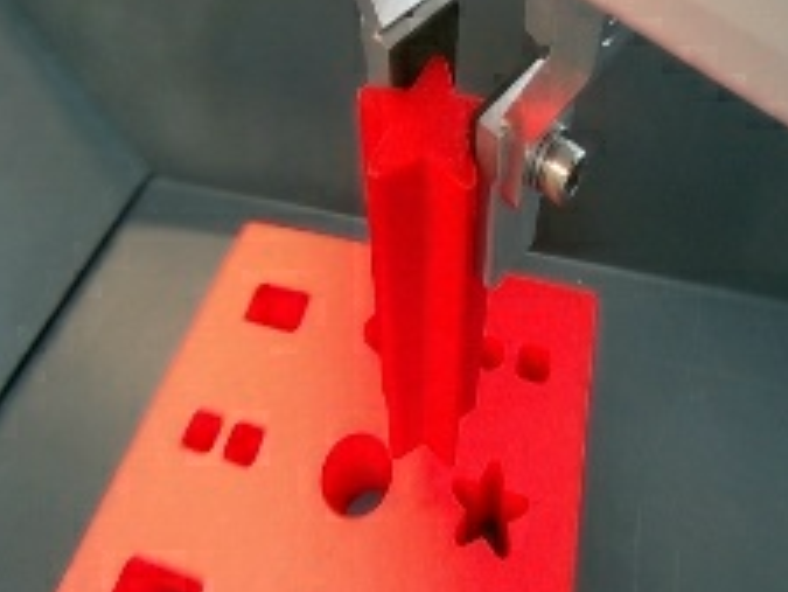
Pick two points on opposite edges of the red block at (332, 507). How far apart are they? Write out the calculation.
Physical size: about 23.0 cm
Edge pixels: (110, 489), (574, 528)
Size in pixels = sqrt((574 - 110)^2 + (528 - 489)^2) = 466 px
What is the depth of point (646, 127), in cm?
33.2
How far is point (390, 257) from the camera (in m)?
0.137
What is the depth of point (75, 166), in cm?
42.6
